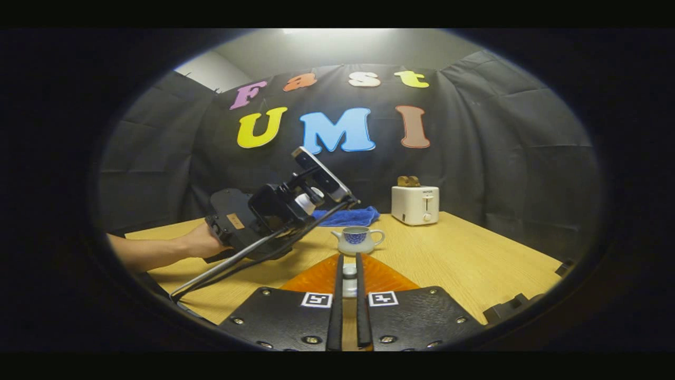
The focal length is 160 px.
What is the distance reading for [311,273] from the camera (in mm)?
106

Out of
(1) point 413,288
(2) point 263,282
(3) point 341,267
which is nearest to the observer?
(1) point 413,288

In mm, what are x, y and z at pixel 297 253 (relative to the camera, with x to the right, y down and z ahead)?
(-100, 139, 363)

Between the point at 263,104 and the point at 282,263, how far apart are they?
39.74 inches

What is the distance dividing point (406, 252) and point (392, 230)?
0.630 feet

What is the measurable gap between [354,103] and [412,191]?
23.92 inches

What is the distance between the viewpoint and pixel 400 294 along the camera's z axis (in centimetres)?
6.6

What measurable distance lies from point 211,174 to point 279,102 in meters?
0.641

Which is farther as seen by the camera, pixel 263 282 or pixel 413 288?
pixel 263 282

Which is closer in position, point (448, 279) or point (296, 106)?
point (448, 279)

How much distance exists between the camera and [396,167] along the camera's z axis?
721 millimetres

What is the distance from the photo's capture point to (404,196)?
565 millimetres

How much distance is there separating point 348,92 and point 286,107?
14.51 inches

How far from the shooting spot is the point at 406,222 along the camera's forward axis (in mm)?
545

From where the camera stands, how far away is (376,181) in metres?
0.745

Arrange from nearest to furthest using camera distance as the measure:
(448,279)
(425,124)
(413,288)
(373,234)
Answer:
1. (413,288)
2. (448,279)
3. (373,234)
4. (425,124)

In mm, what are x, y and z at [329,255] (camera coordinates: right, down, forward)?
(-20, 137, 349)

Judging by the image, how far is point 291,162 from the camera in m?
0.755

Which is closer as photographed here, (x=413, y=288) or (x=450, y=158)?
(x=413, y=288)

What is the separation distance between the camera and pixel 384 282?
0.295 ft

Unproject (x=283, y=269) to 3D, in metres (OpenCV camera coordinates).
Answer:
(-0.107, 0.150, 0.276)

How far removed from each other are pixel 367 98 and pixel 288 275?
3.046 ft

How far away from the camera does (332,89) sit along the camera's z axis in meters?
0.681
